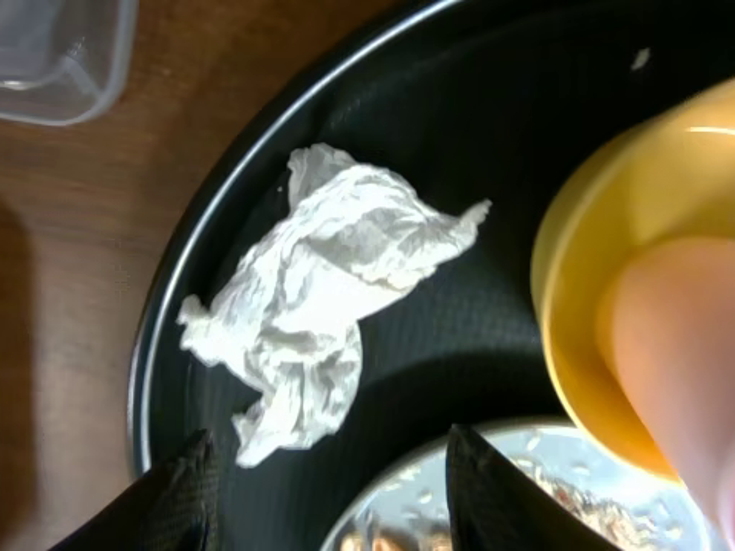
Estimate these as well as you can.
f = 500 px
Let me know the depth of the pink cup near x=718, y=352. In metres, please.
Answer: The pink cup near x=718, y=352 sits about 0.114 m away.
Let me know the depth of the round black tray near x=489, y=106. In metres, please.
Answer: The round black tray near x=489, y=106 sits about 0.167 m away.
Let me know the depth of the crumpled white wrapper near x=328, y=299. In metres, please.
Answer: The crumpled white wrapper near x=328, y=299 sits about 0.157 m away.
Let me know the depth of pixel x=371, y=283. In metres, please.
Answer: Pixel x=371, y=283 sits about 0.156 m away.
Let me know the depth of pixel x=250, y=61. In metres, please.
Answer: Pixel x=250, y=61 sits about 0.166 m away.
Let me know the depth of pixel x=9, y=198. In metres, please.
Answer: Pixel x=9, y=198 sits about 0.177 m away.
